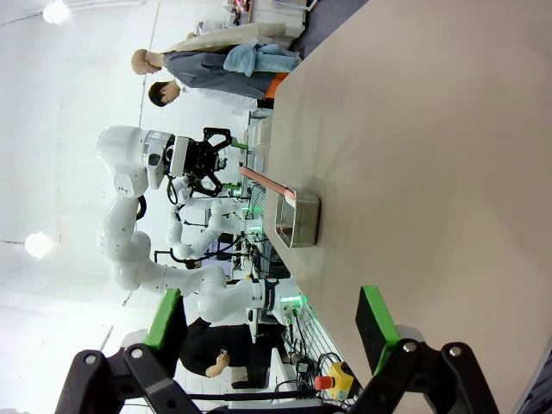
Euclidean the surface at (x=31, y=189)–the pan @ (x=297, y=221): 528.9 cm
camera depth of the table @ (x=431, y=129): 30.7 cm
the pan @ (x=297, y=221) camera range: 61.5 cm
